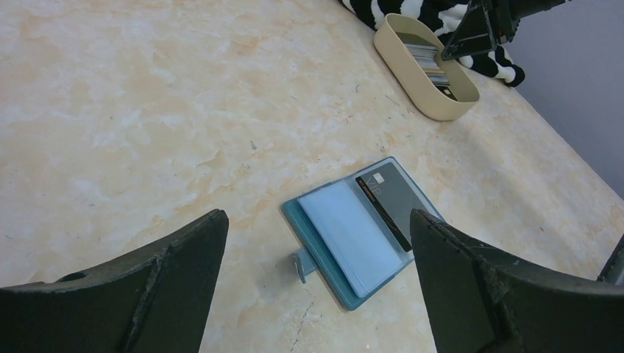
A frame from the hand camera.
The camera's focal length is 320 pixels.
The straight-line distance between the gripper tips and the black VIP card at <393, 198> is 0.184 m.
